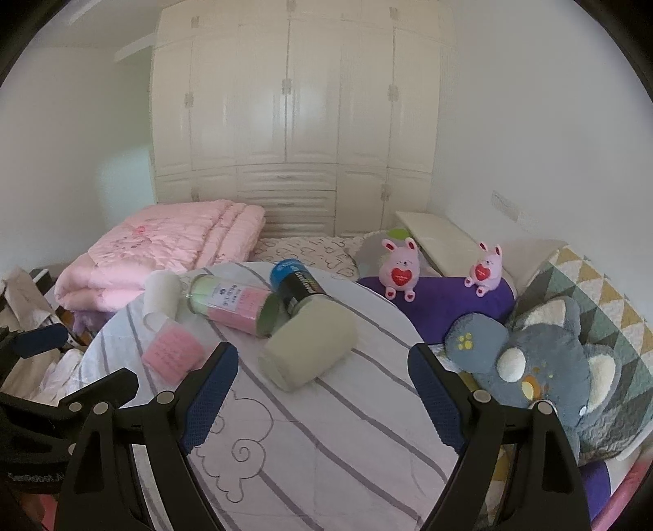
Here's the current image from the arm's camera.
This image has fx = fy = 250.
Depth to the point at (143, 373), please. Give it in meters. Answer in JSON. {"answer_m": 0.265}
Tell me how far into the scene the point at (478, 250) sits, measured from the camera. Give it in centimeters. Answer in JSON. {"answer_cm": 118.0}
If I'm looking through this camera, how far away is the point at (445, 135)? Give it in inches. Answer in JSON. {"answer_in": 58.2}
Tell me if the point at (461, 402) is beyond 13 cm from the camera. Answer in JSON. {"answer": false}
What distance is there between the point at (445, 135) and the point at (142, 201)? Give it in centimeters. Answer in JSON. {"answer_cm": 346.1}
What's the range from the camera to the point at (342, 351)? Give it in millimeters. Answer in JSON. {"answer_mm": 286}
